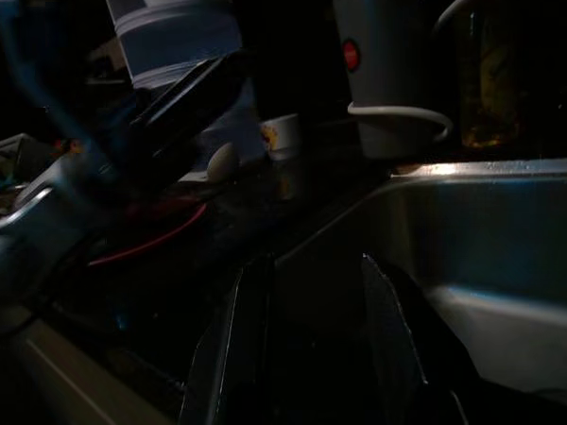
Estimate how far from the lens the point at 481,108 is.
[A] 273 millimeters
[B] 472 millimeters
B
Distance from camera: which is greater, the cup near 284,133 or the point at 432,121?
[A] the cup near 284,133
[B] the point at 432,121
A
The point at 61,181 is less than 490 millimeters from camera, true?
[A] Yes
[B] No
A
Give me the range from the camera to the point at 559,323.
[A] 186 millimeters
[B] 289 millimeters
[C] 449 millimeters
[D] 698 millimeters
C
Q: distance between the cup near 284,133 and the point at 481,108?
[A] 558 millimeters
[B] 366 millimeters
B
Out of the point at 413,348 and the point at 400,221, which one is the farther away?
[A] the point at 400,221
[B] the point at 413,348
A
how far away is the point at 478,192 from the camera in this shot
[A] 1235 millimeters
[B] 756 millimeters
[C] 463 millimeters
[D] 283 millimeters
C
